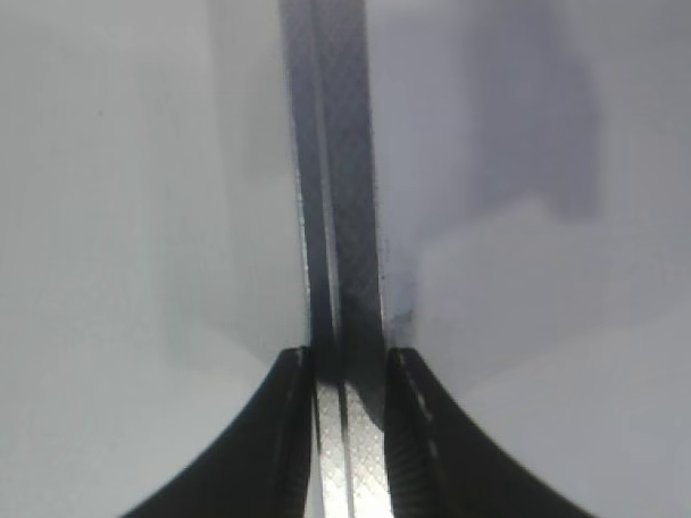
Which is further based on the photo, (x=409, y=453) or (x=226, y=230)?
(x=226, y=230)

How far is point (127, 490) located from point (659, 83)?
0.146m

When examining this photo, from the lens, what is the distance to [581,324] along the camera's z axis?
0.125 metres

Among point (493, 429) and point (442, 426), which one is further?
point (493, 429)

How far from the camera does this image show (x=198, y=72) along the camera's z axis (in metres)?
0.113

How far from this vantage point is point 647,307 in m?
0.124

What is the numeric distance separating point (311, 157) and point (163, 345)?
5.3 cm

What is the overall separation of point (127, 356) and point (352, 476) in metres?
0.057

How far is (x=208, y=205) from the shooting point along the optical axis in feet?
0.388

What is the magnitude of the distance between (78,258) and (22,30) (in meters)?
0.046

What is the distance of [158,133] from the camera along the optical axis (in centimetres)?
11.4

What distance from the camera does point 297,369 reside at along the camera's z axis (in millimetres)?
105

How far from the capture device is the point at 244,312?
123mm

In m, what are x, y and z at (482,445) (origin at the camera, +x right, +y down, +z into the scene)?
(0.020, 0.027, 0.082)

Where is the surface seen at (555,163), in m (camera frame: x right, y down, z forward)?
(0.044, -0.020, 0.118)

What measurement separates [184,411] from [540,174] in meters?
0.093

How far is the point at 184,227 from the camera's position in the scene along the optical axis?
11.9 cm

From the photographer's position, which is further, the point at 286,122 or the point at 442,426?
the point at 286,122

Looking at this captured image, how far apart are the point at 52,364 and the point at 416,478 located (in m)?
0.084

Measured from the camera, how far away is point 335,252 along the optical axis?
11.9 cm

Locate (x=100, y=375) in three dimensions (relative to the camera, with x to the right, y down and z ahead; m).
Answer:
(-0.054, 0.026, 0.125)
